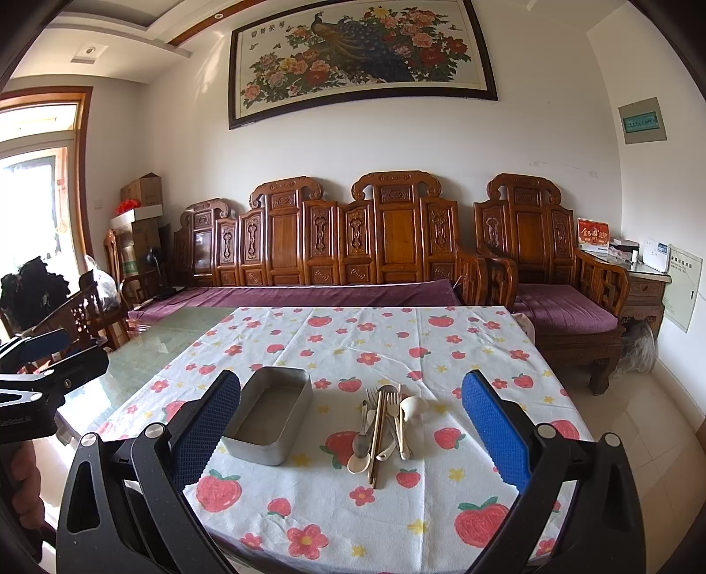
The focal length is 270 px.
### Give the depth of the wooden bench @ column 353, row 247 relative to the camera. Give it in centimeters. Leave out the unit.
156.7

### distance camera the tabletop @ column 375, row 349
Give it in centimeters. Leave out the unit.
68.7

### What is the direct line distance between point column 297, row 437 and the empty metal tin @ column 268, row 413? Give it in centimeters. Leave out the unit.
8.9

